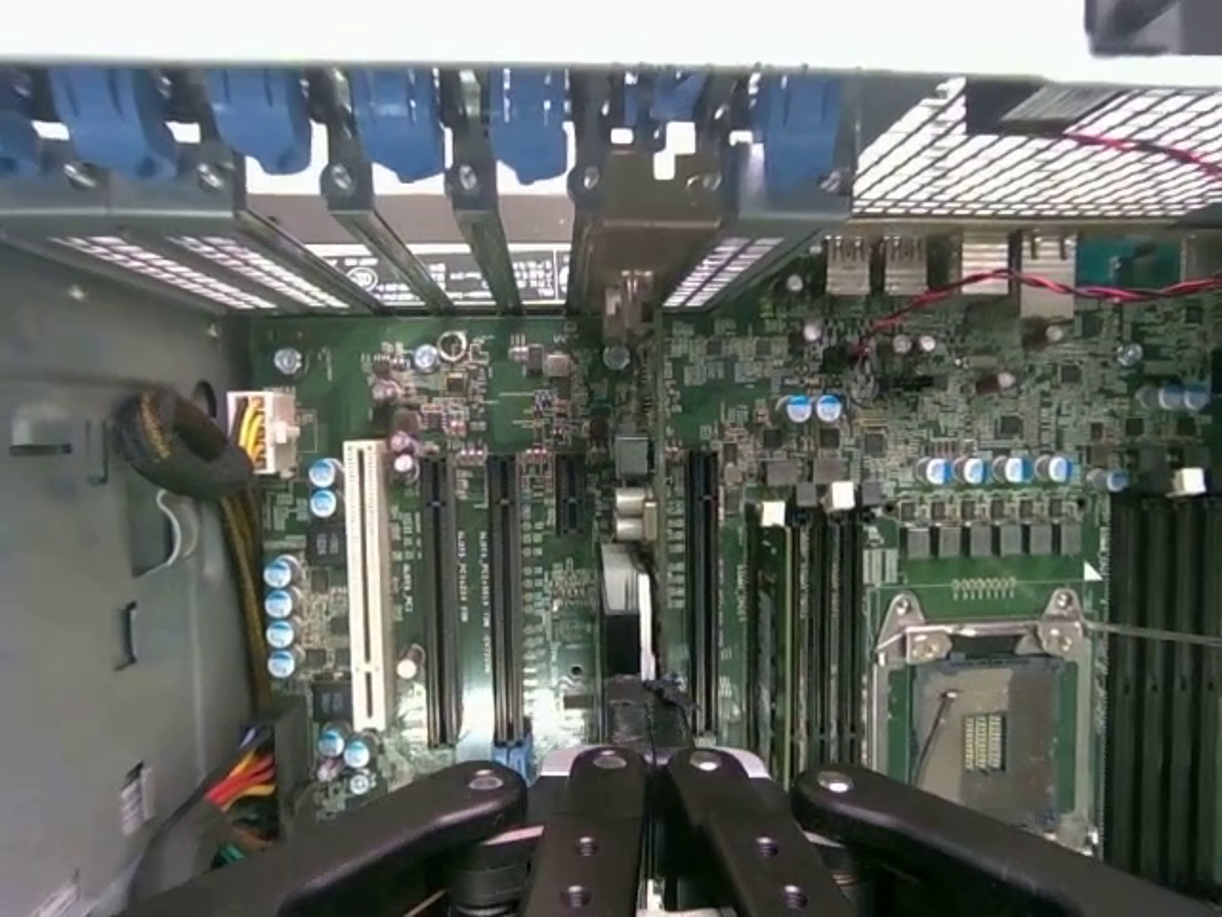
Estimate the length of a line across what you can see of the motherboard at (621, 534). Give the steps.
Real size ≈ 28.3 cm
Edge pixels: (265, 518), (1140, 558)
Apparent size = √((1140 − 265)² + (558 − 518)²) = 876 px
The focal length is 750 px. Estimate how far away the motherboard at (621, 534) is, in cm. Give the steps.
Depth = focal length × real size / apparent size = 750 × 28.3 / 876 = 24.2 cm
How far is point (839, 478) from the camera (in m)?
0.238
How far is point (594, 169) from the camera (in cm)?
12.3
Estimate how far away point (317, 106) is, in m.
0.115
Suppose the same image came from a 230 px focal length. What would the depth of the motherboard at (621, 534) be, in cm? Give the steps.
Depth = focal length × real size / apparent size = 230 × 28.3 / 876 = 7.4 cm
